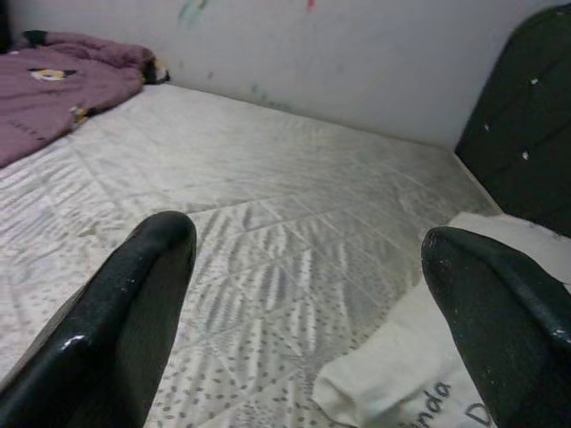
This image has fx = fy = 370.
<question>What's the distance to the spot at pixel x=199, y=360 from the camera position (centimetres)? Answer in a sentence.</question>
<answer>Measured from the camera, the spot at pixel x=199, y=360 is 46.5 centimetres away.</answer>
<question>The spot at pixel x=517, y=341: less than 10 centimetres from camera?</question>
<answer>yes</answer>
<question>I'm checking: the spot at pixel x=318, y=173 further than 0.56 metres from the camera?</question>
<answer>yes</answer>
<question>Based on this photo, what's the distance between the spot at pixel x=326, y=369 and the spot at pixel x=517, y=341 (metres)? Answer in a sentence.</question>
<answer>The distance of the spot at pixel x=326, y=369 from the spot at pixel x=517, y=341 is about 0.425 metres.</answer>
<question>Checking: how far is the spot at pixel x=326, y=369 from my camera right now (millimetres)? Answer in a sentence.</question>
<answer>The spot at pixel x=326, y=369 has a depth from the camera of 453 millimetres.</answer>
